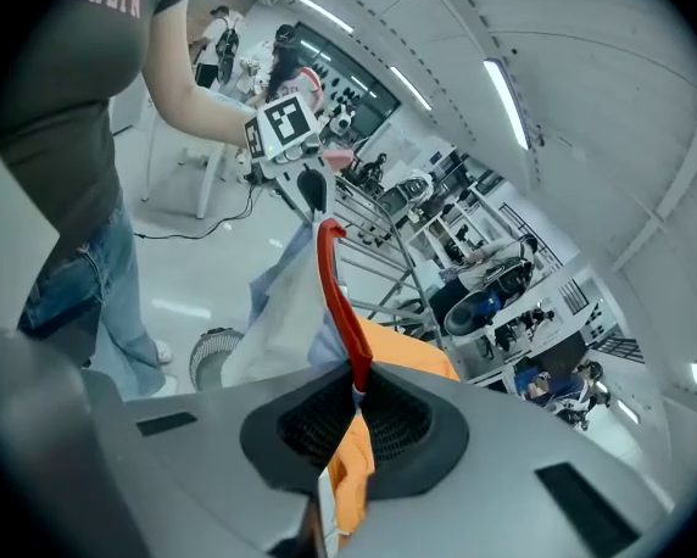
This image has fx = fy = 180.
The vector from the surface at (x=366, y=261) to the surface at (x=429, y=283) has a length of 1.0 m.
The Euclidean distance from the surface at (x=211, y=218) to the surface at (x=360, y=285) measures 1.6 m.
The vector from the surface at (x=473, y=127) to the surface at (x=285, y=212) has a length of 3.9 m.
In camera coordinates, the surface at (x=429, y=283) has a depth of 1.8 m.
Looking through the camera, the surface at (x=360, y=285) is about 2.1 m away.
